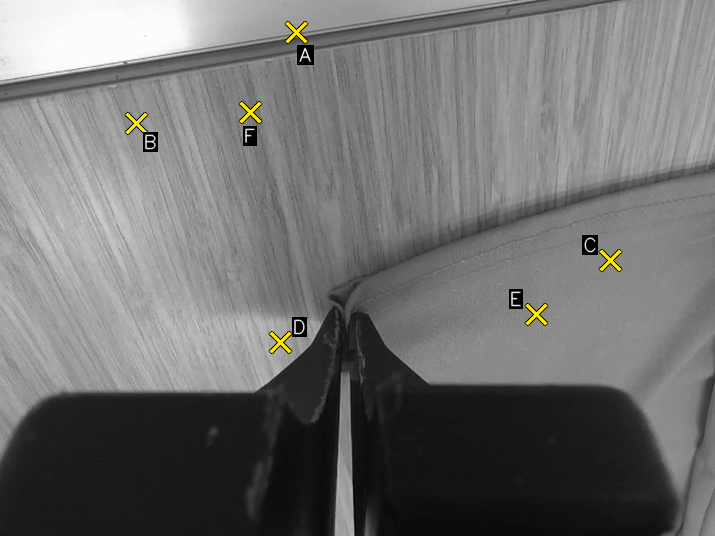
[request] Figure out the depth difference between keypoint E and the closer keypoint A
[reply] 0.049 metres.
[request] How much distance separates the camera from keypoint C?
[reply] 0.166 metres.
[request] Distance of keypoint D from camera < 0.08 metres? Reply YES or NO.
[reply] NO.
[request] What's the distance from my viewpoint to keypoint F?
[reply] 0.119 metres.
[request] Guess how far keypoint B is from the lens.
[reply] 0.114 metres.
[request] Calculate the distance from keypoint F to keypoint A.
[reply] 0.026 metres.
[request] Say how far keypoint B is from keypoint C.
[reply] 0.166 metres.
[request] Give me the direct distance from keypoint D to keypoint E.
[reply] 0.098 metres.
